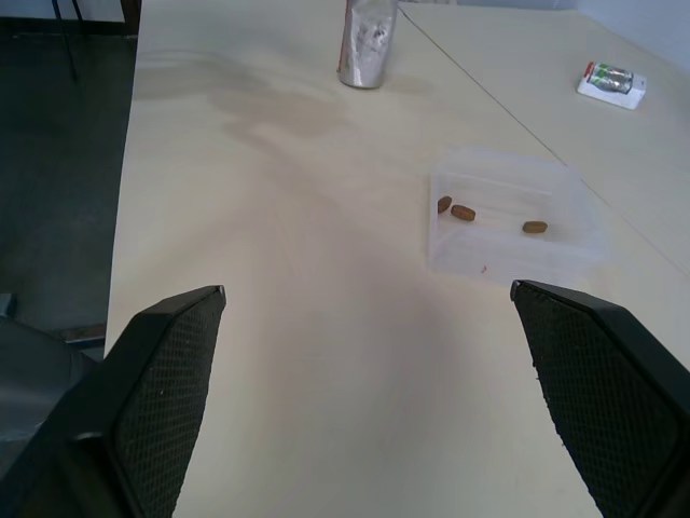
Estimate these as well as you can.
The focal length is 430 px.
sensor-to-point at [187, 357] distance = 0.078 m
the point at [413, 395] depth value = 0.221 m
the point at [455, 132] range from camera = 0.430 m
